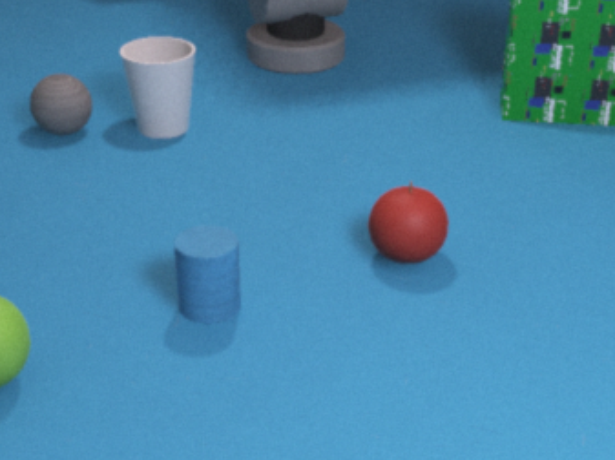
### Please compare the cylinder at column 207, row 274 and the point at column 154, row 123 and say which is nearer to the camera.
cylinder at column 207, row 274

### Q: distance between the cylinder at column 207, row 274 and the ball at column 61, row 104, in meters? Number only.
0.4

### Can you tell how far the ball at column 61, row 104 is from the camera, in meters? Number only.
1.2

